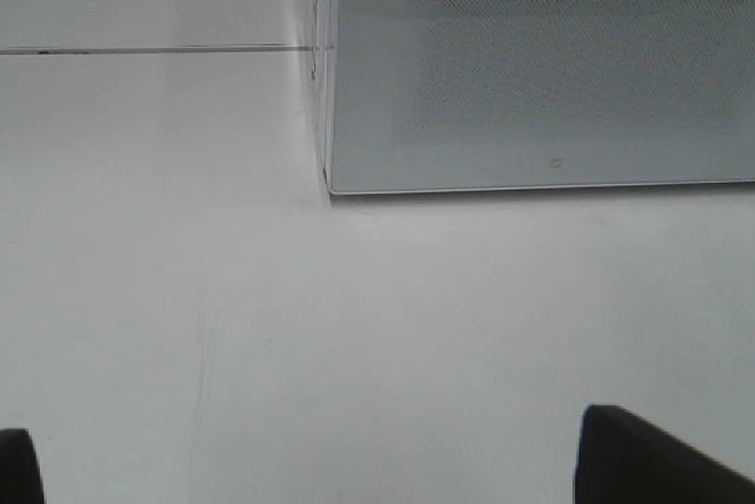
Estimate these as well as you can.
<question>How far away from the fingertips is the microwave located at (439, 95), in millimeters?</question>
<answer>388</answer>
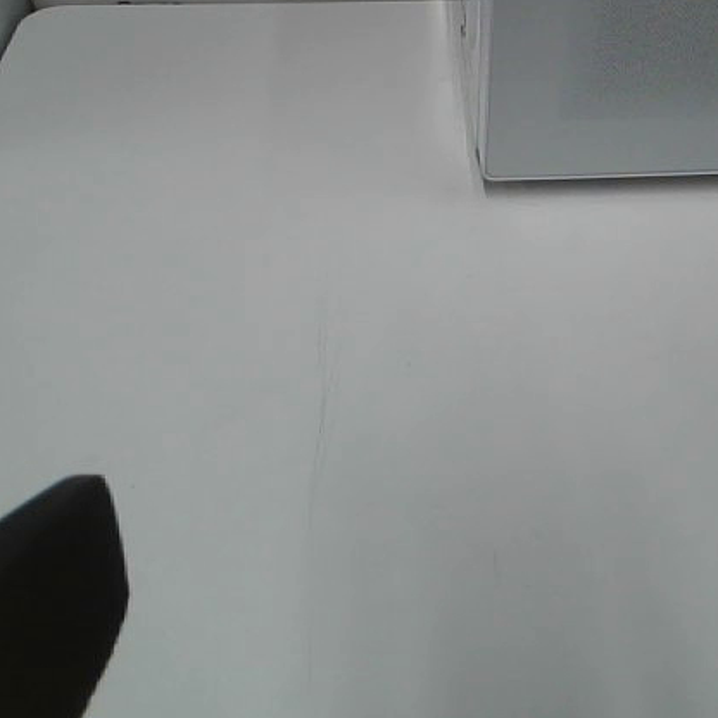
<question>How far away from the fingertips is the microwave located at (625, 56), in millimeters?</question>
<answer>389</answer>
